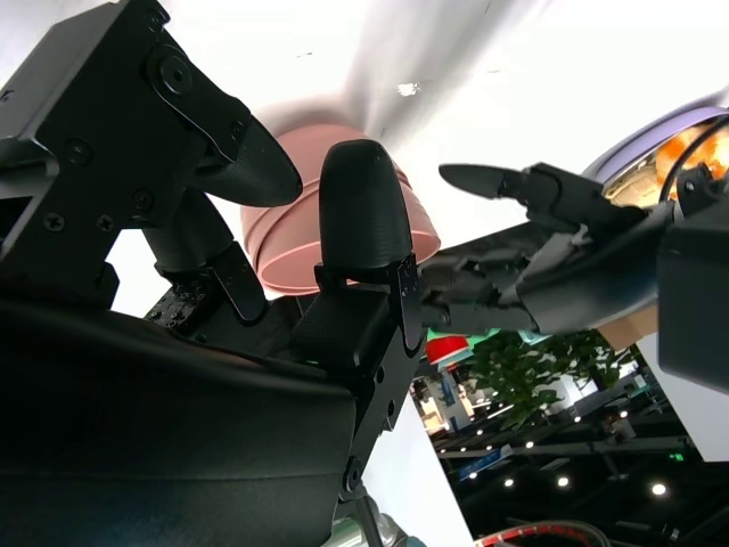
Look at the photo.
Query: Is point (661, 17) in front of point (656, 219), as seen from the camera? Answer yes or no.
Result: no
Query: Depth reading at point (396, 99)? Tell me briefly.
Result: Looks like 324 mm.
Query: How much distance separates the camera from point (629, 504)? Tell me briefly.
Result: 4441 mm from the camera.
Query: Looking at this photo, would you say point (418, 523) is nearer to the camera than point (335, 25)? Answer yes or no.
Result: no
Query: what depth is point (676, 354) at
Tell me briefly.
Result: Close to 143 mm.
